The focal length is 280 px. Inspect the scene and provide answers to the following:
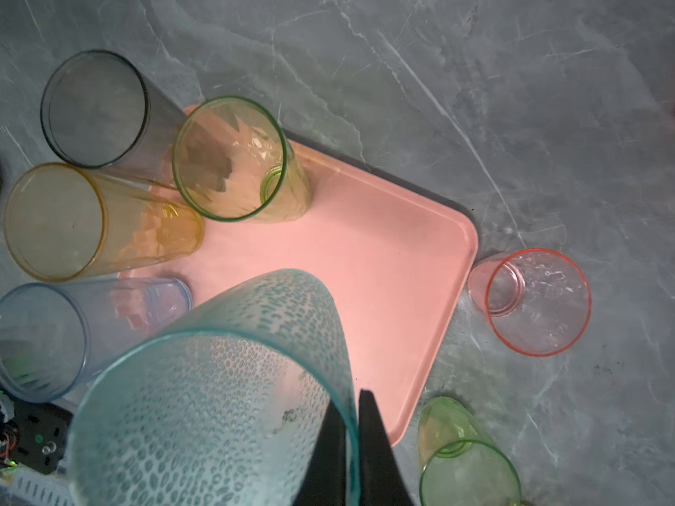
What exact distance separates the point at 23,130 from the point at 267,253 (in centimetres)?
36.8

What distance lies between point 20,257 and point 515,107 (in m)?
0.476

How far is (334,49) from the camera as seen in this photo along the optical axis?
337 millimetres

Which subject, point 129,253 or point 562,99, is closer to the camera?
point 129,253

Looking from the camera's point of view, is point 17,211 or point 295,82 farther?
point 295,82

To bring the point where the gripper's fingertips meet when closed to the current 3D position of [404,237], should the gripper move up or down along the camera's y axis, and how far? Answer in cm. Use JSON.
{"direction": "up", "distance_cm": 6.6}

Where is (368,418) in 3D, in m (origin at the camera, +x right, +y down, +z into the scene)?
(0.009, 0.042, 0.078)

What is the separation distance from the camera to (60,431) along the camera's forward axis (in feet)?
1.195

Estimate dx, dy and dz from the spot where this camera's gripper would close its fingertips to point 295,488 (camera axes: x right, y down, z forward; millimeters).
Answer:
(-19, 35, 15)

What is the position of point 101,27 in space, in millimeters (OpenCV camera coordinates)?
(-307, -273, 368)

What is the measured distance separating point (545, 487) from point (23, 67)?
80.6cm

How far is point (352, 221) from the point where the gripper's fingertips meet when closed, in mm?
249

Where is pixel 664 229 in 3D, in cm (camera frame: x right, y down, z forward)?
(35.6, -2.4, 30.1)

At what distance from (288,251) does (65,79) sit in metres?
0.228

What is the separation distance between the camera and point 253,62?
0.347 metres

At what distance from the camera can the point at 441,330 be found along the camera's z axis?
12.63 inches

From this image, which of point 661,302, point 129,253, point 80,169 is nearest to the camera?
point 80,169

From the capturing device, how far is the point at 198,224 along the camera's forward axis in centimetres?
33.8

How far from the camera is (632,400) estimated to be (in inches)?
12.05

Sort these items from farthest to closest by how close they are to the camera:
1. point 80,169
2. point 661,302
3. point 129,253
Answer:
point 661,302 > point 129,253 > point 80,169

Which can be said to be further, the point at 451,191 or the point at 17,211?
the point at 451,191

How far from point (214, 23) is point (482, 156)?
36.1 centimetres

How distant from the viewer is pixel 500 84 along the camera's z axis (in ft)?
1.042

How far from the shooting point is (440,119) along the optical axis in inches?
12.81

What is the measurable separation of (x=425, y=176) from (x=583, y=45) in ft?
0.718

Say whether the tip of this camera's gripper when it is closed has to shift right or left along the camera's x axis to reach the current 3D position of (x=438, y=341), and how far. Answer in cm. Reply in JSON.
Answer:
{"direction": "right", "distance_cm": 11.1}

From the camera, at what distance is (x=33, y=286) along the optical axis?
0.217 meters
